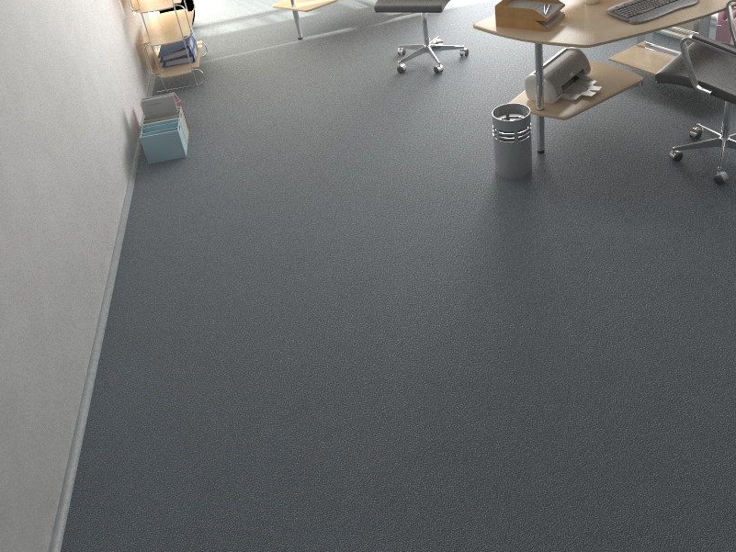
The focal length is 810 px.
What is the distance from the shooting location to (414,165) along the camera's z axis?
480cm

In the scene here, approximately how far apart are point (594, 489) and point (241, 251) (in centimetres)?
226

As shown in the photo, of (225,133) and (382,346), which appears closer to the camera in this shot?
(382,346)

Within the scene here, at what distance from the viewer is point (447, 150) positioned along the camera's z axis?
4.89 meters

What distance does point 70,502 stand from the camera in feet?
10.4

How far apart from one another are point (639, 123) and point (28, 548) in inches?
153

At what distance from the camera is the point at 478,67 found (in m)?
5.76

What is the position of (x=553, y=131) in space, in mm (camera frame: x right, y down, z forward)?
(1124, -874, 4883)

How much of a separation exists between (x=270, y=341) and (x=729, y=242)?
220 centimetres

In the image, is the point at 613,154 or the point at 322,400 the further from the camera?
the point at 613,154

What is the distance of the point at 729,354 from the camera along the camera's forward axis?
10.7 ft

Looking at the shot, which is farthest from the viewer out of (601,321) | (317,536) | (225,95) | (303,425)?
(225,95)

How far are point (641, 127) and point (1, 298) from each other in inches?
141

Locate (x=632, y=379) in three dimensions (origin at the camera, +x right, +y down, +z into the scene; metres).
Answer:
(1.05, 0.41, 3.24)

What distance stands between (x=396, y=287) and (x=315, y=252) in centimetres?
55

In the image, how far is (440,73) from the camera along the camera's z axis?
5774 millimetres

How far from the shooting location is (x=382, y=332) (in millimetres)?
3677

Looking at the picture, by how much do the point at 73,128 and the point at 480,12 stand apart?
3703 millimetres

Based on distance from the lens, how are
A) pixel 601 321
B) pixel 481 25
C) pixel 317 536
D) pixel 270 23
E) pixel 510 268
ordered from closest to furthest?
pixel 317 536, pixel 601 321, pixel 510 268, pixel 481 25, pixel 270 23

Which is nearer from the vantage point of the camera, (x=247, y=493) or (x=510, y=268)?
(x=247, y=493)

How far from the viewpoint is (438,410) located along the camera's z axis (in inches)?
128

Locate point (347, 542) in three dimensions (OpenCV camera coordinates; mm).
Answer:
(-69, 918, 2847)

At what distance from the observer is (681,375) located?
3219mm
